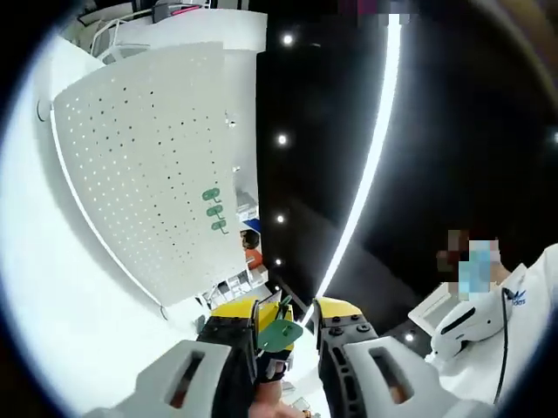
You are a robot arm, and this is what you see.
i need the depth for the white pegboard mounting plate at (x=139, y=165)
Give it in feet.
Around 0.9 feet.
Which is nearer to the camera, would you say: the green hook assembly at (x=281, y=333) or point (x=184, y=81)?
Closer: the green hook assembly at (x=281, y=333)
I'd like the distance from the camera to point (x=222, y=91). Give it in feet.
Looks like 1.0 feet.
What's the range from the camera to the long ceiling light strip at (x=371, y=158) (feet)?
Approximately 5.1 feet.
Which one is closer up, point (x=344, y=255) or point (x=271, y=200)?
Point (x=344, y=255) is the nearer one.
